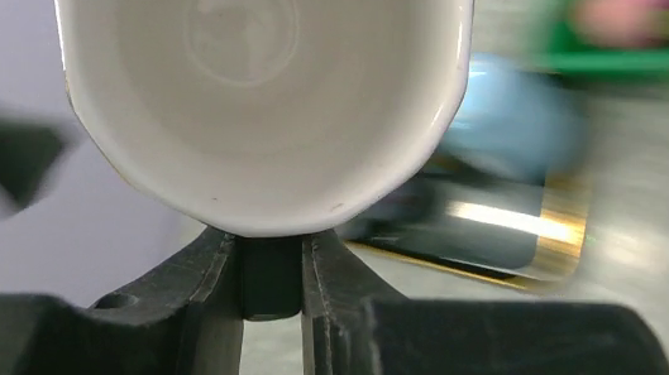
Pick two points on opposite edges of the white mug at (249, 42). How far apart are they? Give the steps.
Actual span ≈ 8.2 cm
Opposite edges: (61, 42), (468, 42)
Apparent span = 468 - 61 = 407 px
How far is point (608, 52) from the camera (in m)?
0.380
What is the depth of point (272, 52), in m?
0.124
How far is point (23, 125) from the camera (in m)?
0.249
